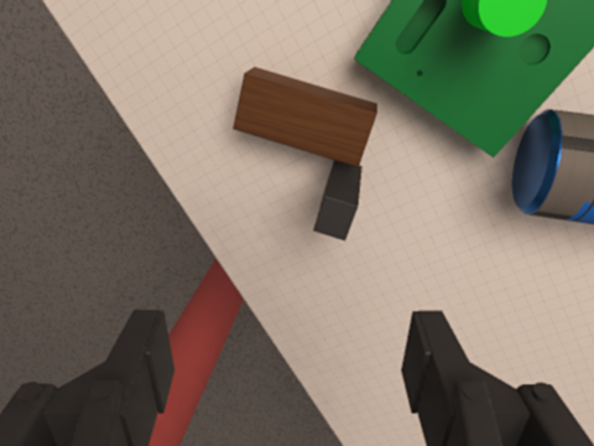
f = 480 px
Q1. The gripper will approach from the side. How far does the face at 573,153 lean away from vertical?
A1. 60°.

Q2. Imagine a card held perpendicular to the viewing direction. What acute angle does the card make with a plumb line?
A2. 63°.

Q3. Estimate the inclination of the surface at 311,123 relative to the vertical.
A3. 90°.

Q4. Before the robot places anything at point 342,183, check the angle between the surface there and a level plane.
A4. 90°.

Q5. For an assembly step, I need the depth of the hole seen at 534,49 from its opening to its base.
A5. 0.005 metres.

